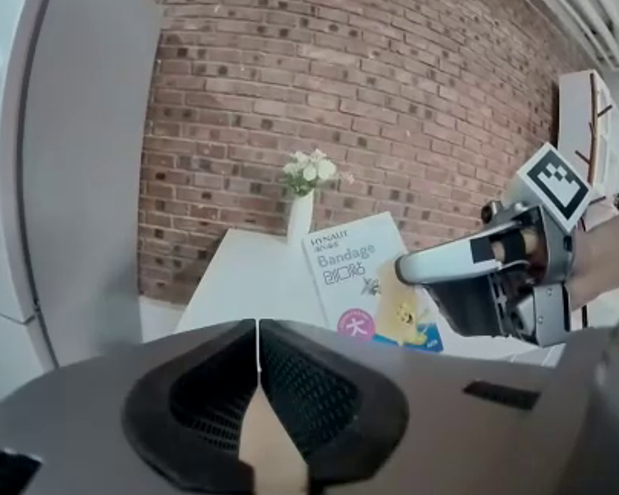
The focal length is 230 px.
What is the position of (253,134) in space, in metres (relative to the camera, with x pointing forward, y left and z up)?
(0.739, 0.190, 0.404)

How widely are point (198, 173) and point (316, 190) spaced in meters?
0.452

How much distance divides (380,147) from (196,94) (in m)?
0.730

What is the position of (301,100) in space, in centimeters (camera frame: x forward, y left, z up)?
(73.1, 1.2, 52.5)

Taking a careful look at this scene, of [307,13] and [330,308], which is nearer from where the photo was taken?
[330,308]

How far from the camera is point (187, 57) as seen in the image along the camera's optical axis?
0.575 m

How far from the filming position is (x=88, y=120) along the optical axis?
1.024 feet

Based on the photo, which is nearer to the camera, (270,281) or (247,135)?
(270,281)

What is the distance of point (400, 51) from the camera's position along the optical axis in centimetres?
73.5

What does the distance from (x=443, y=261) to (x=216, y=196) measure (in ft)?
2.572

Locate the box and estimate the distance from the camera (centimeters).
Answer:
(366, 278), 20.1 centimeters

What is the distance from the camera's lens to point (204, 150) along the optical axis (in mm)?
721

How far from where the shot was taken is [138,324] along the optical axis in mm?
848

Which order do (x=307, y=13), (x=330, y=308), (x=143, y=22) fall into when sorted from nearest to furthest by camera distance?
(x=330, y=308) < (x=143, y=22) < (x=307, y=13)

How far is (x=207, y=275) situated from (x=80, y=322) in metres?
0.387

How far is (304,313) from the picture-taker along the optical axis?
1.619 ft

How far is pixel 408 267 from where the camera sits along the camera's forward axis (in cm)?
19.7

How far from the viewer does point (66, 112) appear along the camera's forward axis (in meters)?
0.242
